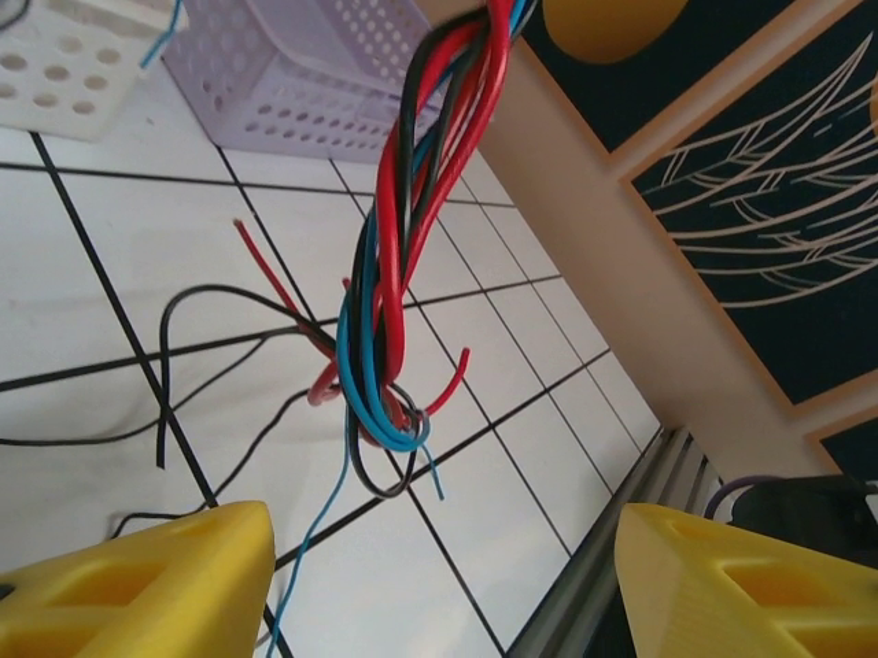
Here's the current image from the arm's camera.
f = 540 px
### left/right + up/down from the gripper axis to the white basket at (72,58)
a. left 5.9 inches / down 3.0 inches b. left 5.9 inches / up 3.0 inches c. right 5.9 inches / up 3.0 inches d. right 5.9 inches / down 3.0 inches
b.

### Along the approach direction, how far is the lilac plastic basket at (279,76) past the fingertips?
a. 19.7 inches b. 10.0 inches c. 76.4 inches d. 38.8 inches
b.

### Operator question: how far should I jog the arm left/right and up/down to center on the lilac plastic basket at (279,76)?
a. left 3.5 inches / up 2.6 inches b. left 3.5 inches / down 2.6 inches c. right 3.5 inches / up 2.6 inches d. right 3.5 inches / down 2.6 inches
a.

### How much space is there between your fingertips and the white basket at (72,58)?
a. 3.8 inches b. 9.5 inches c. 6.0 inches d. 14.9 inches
b.

